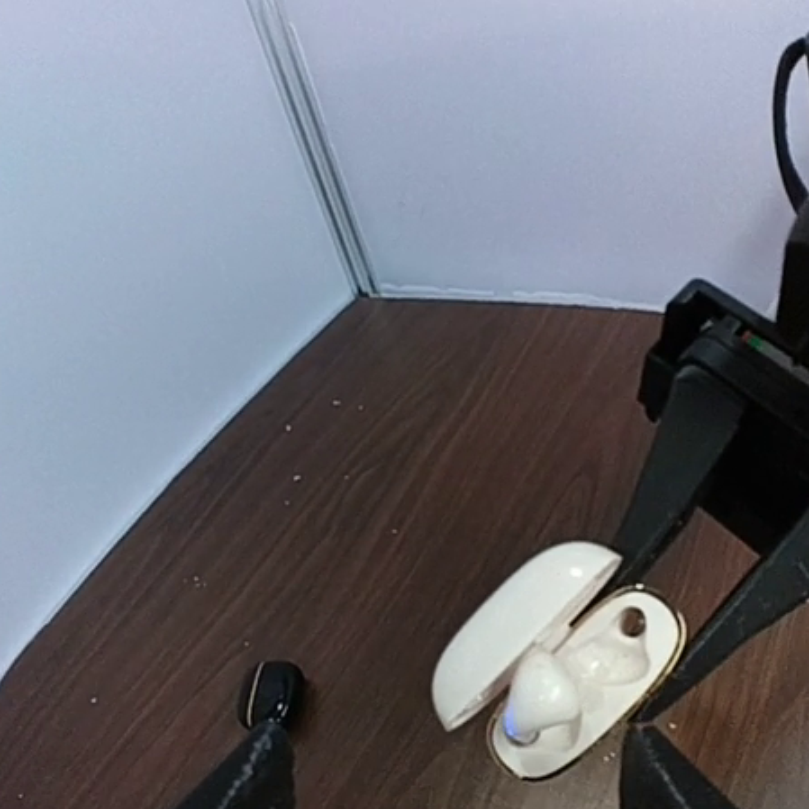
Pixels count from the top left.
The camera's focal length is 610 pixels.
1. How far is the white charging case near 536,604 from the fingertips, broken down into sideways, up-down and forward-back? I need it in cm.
Right by 1.6 centimetres, up by 0.7 centimetres, forward by 3.3 centimetres.
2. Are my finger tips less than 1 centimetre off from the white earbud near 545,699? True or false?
False.
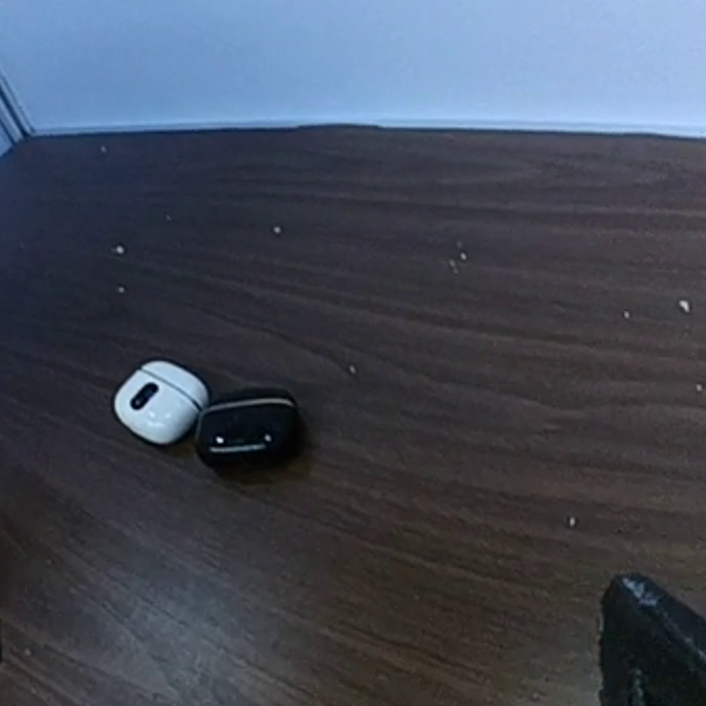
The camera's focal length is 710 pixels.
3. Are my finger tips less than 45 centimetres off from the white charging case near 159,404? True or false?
True.
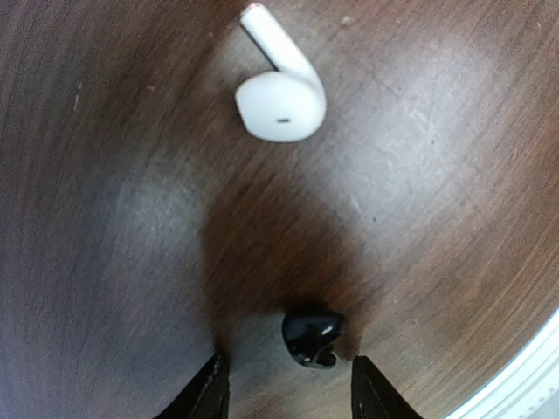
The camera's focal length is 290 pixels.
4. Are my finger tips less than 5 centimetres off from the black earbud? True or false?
True.
